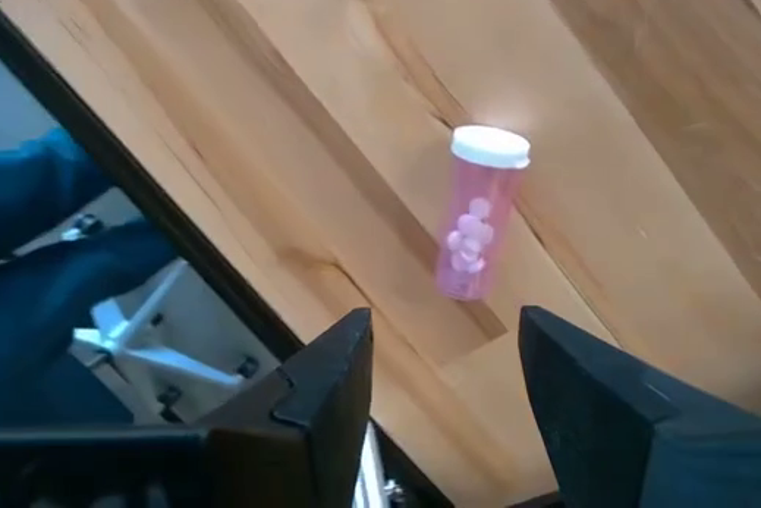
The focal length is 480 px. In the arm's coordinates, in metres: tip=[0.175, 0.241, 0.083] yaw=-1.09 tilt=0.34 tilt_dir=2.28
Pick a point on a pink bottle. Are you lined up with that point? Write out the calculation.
Pink bottle: pixel (475, 231)
Spot straight below the gripper: (511, 200)
Error right in the image ≈ -0.013 m
Error up in the image ≈ -0.014 m
Image right, in the arm's axes = (cos(yaw), sin(yaw)) = (cos(-1.09), sin(-1.09)) = (0.462, -0.887)
Image up, in the arm's axes = (-sin(yaw), cos(yaw)) = (0.887, 0.462)
Move = error right * image right + error up * image up = -0.013 * (0.462, -0.887) + (-0.014) * (0.887, 0.462) = (-0.018, 0.005) m
Target = tip + move = (0.175, 0.241) + (-0.018, 0.005) = (0.157, 0.246) m
Distance to move = sqrt((-0.018)^2 + 0.005^2) = 0.019 m
Lined up (within 0.02 m)? 0.019 < 0.02, so yes
